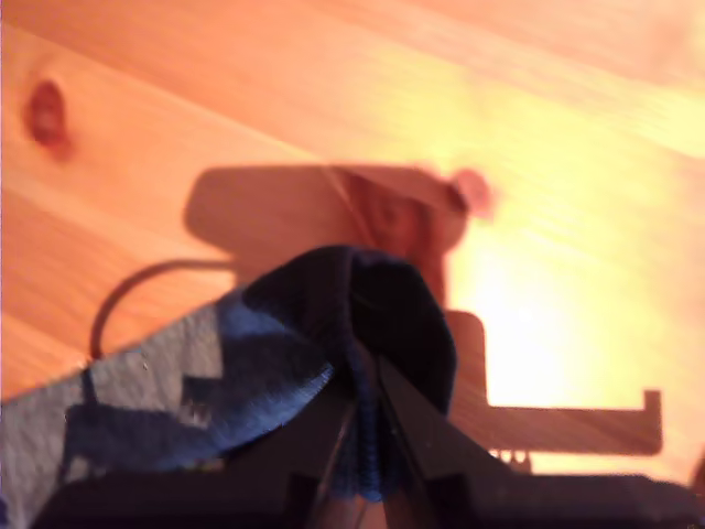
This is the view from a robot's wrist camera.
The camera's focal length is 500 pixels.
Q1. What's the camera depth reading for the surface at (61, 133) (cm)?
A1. 17.9

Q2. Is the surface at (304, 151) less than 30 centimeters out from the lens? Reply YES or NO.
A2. YES

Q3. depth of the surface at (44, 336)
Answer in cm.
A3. 17.3

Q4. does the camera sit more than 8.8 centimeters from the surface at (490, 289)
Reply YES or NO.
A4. YES

